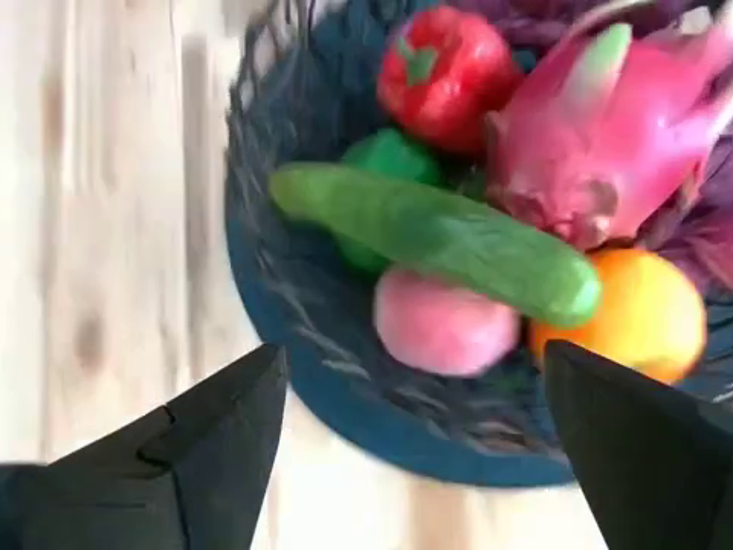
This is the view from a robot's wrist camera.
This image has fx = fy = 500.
Between the cucumber at (434, 237) and the point at (151, 236), the object deeper in the scene is the point at (151, 236).
In this image, the depth of the point at (665, 101) is roughly 0.201 m.
As for the point at (339, 385) and the point at (568, 353), the farther away is the point at (339, 385).
From the lens, the point at (516, 144) is about 0.213 m away.
The point at (154, 339) is at a depth of 0.325 m.
The photo places the point at (122, 113) at a depth of 0.362 m.
The distance from the cucumber at (434, 237) to the point at (122, 113) is 0.279 m.
The real-world distance between the point at (665, 101) and the point at (516, 144) is approximately 0.061 m.
